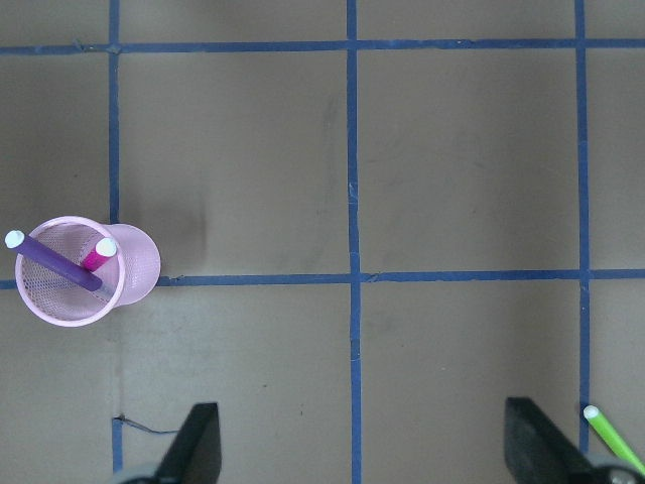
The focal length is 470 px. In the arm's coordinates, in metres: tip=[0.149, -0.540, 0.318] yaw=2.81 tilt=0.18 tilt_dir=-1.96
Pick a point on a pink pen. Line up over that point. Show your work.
Pink pen: pixel (104, 251)
Spot straight below the gripper: (334, 319)
Offset right in the image ≈ -0.181 m
Offset up in the image ≈ 0.068 m
Image right, in the arm's axes = (cos(yaw), sin(yaw)) = (cos(2.81), sin(2.81)) = (-0.946, 0.326)
Image up, in the arm's axes = (-sin(yaw), cos(yaw)) = (-0.326, -0.946)
Move = offset right · image right + offset up · image up = -0.181 · (-0.946, 0.326) + 0.068 · (-0.326, -0.946) = (0.149, -0.123) m
Target = tip + move = (0.149, -0.540) + (0.149, -0.123) = (0.298, -0.663) m
Distance to move = √(0.149² + (-0.123)²) = 0.193 m
Lined up before the move (within 0.02 m)? 0.193 ≥ 0.02, so no
